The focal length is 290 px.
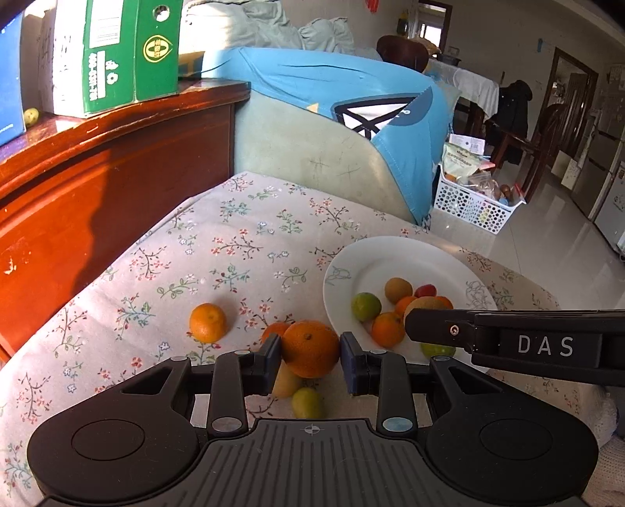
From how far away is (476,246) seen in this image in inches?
42.90

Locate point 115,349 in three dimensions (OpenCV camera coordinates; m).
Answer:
(-0.180, 0.073, 0.214)

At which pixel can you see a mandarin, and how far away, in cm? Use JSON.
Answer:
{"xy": [208, 322], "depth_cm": 22.9}

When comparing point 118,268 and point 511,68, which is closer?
point 118,268

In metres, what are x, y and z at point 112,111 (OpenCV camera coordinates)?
(-0.196, -0.154, 0.204)

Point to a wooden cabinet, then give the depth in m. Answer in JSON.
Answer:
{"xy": [117, 176], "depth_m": 0.262}

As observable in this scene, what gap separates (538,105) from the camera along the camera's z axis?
9.216 ft

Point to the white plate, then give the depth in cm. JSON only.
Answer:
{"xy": [391, 254], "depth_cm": 34.8}

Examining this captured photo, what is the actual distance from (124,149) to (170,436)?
317mm

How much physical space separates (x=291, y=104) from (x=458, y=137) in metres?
1.23

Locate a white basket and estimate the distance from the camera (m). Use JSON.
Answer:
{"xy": [473, 203], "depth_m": 1.127}

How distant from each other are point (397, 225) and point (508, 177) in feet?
7.57

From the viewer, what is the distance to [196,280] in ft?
0.96

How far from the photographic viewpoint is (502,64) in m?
2.78

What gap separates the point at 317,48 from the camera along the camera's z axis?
853 mm

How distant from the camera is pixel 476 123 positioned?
6.484ft

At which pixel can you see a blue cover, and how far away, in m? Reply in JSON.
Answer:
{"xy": [352, 98], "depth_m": 0.345}

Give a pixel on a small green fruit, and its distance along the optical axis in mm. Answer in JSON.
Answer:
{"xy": [307, 403], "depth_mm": 194}

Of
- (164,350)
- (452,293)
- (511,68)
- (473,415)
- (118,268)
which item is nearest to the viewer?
(473,415)

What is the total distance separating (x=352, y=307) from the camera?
0.26 m

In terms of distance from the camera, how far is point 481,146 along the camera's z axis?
48.26 inches

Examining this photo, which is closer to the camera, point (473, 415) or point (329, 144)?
point (473, 415)

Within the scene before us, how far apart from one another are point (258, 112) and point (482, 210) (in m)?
1.10
